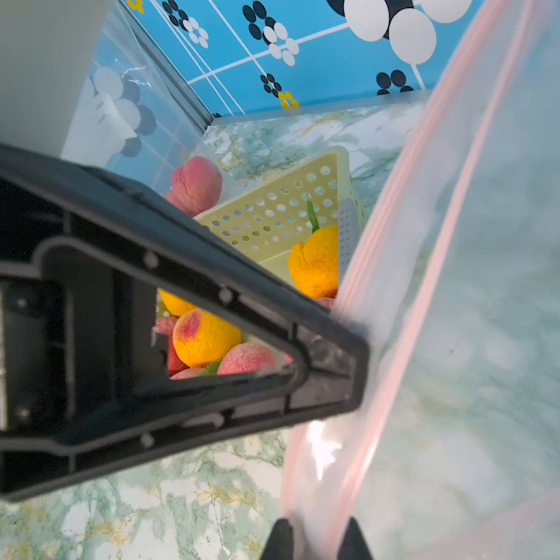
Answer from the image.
- Determine how far the end effector tips are from the orange fruit located at (318, 263).
- 236 mm
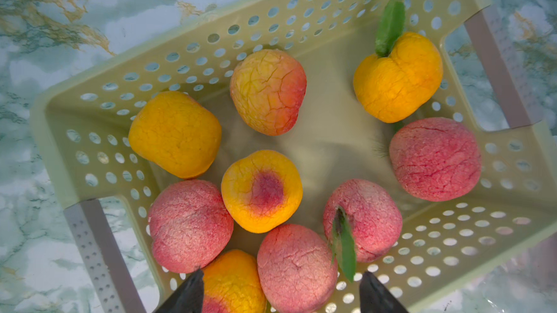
- Determine how far the end effector tips are from the pink peach located at (292, 290).
- 73 mm
